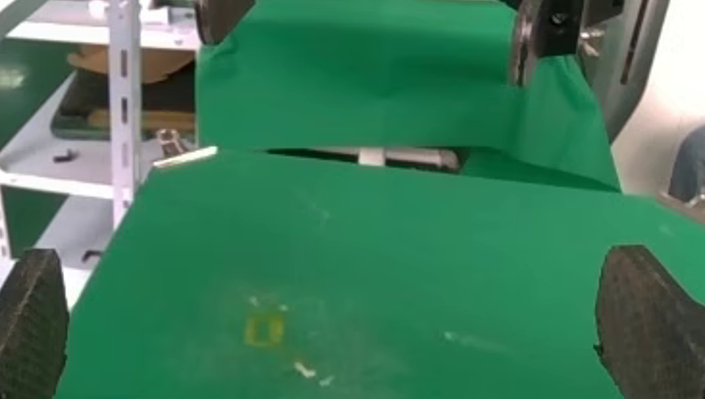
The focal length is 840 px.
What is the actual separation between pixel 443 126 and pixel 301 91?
0.253m

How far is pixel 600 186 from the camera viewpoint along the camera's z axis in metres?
1.404

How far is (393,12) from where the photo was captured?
4.610ft

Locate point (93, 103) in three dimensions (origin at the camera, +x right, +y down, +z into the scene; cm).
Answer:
(-62.8, -23.3, 198.3)

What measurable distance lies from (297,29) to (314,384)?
843 millimetres

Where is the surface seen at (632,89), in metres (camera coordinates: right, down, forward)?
(0.642, -0.254, 2.017)

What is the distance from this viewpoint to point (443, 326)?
0.719 metres

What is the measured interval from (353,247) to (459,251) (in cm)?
10.1

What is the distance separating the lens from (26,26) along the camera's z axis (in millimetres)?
1498

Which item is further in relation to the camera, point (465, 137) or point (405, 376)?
point (465, 137)

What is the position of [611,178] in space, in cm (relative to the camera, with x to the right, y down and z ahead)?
(41.4, -3.4, 140.1)

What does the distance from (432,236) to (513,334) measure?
0.148 metres

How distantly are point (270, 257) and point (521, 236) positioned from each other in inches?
9.94

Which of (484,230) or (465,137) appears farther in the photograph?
(465,137)

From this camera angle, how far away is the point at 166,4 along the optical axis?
163.1cm

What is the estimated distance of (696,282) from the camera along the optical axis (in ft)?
2.663

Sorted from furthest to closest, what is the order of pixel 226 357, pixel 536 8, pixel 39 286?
1. pixel 226 357
2. pixel 536 8
3. pixel 39 286

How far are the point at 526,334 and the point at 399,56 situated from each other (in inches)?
29.97

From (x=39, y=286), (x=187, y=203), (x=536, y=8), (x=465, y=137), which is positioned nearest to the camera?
(x=39, y=286)

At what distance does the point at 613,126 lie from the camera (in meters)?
2.075

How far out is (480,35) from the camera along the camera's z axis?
1.372m

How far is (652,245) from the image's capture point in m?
0.853
